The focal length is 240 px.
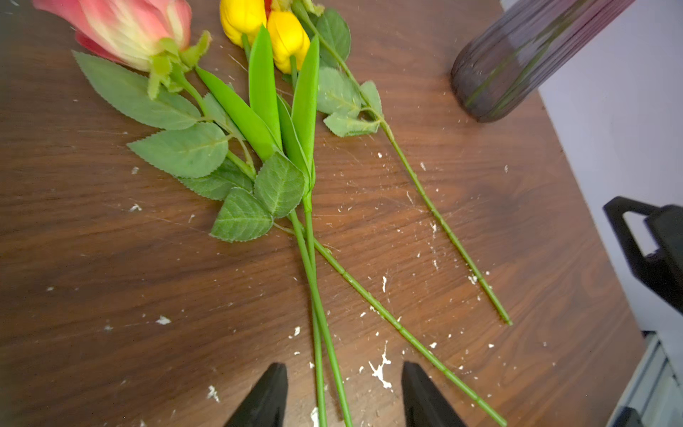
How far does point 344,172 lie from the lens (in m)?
0.226

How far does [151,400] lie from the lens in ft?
0.424

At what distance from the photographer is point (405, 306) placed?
218 millimetres

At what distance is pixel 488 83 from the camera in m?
0.307

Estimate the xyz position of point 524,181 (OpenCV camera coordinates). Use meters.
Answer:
(0.291, -0.075, 0.380)

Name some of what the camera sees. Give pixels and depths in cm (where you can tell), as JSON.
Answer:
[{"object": "brown wooden table", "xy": [111, 295], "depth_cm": 13.3}, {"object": "plain dark ribbed glass vase", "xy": [517, 63]}, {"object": "yellow tulips", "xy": [286, 36], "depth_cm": 19.8}]

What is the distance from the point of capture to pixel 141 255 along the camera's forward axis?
0.143 metres

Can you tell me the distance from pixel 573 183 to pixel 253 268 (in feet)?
1.968

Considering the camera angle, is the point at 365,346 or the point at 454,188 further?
the point at 454,188

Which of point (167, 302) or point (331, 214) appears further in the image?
point (331, 214)

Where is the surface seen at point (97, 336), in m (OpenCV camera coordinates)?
(-0.130, 0.051, 0.126)

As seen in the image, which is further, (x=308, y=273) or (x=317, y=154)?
(x=317, y=154)

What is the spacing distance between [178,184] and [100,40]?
7.9 centimetres

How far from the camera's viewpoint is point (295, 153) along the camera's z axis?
0.607ft

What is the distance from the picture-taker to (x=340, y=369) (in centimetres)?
17.8

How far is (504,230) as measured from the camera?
12.58 inches

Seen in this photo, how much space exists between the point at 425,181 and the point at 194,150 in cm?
22.6

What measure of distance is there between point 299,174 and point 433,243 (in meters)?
0.160
